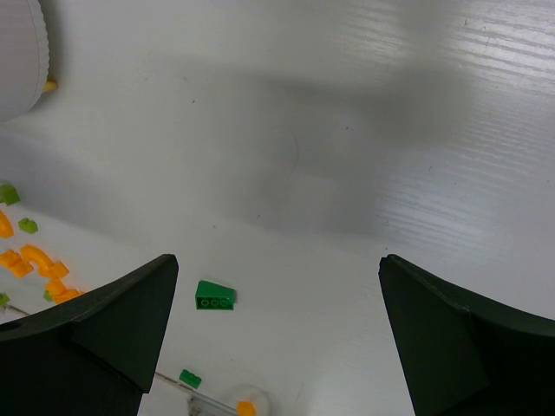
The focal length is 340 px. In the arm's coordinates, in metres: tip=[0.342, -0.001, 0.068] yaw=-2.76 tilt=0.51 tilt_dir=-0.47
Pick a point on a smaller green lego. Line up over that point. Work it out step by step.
Smaller green lego: at (28, 225)
Where the gripper would land: (324, 188)
Error right in the image ≈ -0.303 m
Error up in the image ≈ -0.082 m
Image right, in the arm's axes = (cos(yaw), sin(yaw)) = (cos(-2.76), sin(-2.76)) = (-0.928, -0.372)
Image up, in the arm's axes = (-sin(yaw), cos(yaw)) = (0.372, -0.928)
Move = error right * image right + error up * image up = -0.303 * (-0.928, -0.372) + (-0.082) * (0.372, -0.928) = (0.251, 0.189) m
Target = tip + move = (0.342, -0.001) + (0.251, 0.189) = (0.593, 0.188) m
Length of the move = sqrt(0.251^2 + 0.189^2) = 0.314 m
Lined up before moving (within 0.02 m)? 0.314 >= 0.02, so no
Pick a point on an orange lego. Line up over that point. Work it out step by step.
Orange lego: at (6, 230)
Where the gripper would land: (324, 188)
Error right in the image ≈ -0.341 m
Error up in the image ≈ -0.094 m
Image right, in the arm's axes = (cos(yaw), sin(yaw)) = (cos(-2.76), sin(-2.76)) = (-0.928, -0.372)
Image up, in the arm's axes = (-sin(yaw), cos(yaw)) = (0.372, -0.928)
Move = error right * image right + error up * image up = -0.341 * (-0.928, -0.372) + (-0.094) * (0.372, -0.928) = (0.281, 0.214) m
Target = tip + move = (0.342, -0.001) + (0.281, 0.214) = (0.623, 0.213) m
Length of the move = sqrt(0.281^2 + 0.214^2) = 0.353 m
Lined up before moving (within 0.02 m)? 0.353 >= 0.02, so no
